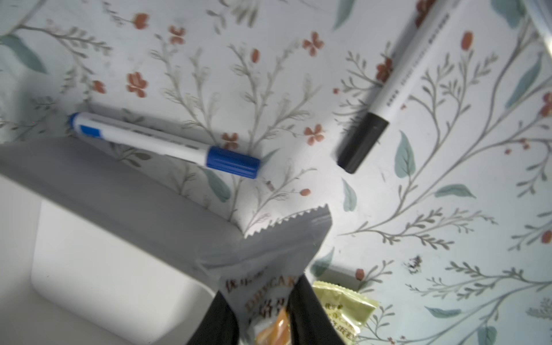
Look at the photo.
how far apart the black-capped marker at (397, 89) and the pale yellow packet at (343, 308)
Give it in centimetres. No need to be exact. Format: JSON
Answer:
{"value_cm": 16}
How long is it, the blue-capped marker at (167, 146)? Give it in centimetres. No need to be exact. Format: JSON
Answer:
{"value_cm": 14}
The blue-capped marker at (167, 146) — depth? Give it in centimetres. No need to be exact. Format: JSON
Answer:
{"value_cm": 14}
